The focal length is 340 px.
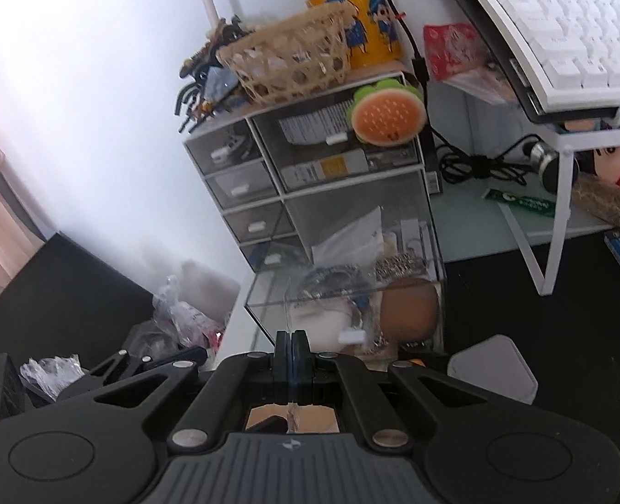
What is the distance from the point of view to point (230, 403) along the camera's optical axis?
0.218 feet

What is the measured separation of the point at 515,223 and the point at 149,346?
67.8cm

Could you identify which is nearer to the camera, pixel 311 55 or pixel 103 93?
pixel 311 55

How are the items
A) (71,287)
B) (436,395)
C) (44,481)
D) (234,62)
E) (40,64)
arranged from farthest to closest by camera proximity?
(71,287) > (40,64) > (234,62) > (436,395) > (44,481)

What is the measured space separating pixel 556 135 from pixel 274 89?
0.721 ft

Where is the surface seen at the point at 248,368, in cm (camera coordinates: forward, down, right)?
(9.1, 3.3, -1.7)

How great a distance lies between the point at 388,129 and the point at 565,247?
221mm

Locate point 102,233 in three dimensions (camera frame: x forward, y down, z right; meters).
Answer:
(0.651, -0.043, -0.457)

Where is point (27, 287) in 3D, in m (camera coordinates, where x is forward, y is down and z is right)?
(0.522, 0.072, -0.581)

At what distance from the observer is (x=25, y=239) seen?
0.58 m

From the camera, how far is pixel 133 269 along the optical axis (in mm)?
710

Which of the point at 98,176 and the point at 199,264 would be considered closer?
the point at 98,176

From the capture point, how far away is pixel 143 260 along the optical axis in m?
0.69

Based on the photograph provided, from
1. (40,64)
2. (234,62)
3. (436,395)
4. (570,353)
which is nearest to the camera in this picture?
(436,395)

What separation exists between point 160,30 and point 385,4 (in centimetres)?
30.9

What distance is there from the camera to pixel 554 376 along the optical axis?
197 millimetres

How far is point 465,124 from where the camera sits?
41.7cm

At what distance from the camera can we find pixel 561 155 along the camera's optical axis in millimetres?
171

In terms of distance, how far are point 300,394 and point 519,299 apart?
0.851 feet

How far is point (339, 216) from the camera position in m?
0.36

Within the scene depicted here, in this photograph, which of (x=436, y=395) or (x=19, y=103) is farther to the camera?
(x=19, y=103)

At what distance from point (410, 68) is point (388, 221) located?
17.8 cm

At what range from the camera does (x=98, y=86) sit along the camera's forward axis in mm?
434
